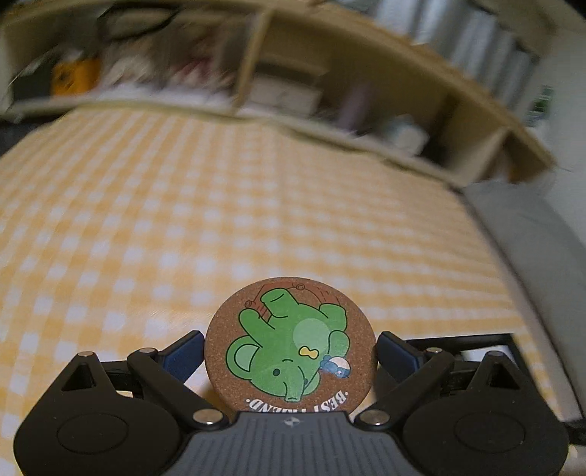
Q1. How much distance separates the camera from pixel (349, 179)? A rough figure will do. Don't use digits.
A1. twenty inches

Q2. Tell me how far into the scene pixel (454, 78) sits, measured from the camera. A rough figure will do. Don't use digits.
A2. twenty inches

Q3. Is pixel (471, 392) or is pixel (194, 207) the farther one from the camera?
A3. pixel (194, 207)

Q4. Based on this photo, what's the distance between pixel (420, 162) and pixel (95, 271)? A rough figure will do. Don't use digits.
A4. thirty-one inches

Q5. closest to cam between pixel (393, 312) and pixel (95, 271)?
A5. pixel (95, 271)

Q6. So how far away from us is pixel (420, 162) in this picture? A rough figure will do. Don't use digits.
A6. twenty-eight inches

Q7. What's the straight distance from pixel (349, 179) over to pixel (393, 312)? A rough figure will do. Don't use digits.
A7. eleven inches

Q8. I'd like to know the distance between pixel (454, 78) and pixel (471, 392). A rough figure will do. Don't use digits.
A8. twenty-seven inches

